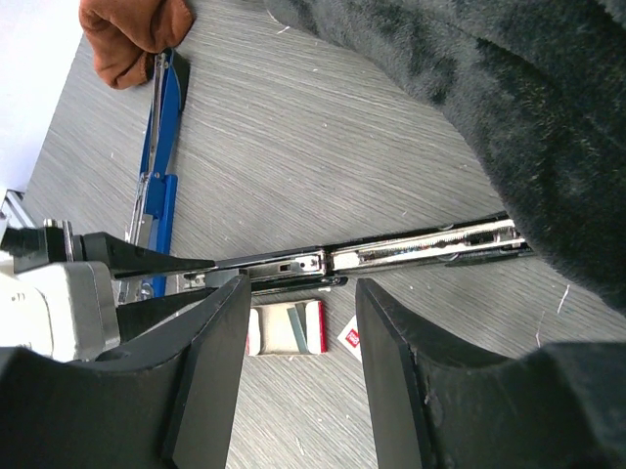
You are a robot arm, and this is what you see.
- Say the depth of the rust-brown cloth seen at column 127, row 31. [centimetres] Tell me briefly.
- 40cm.
- Sideways distance, fingertips to the rust-brown cloth in centimetres? Tell me briefly.
- Estimate: 19cm left.
